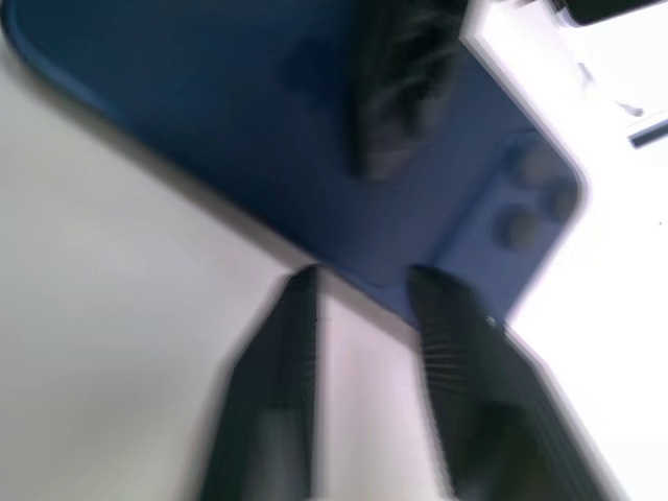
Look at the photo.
| point column 307, row 302 camera depth | 3.2 inches |
| farther from lens, point column 469, row 222 or point column 147, row 182 | point column 469, row 222 |
| proximity winner point column 435, row 90 vs point column 515, row 238 | point column 435, row 90 |
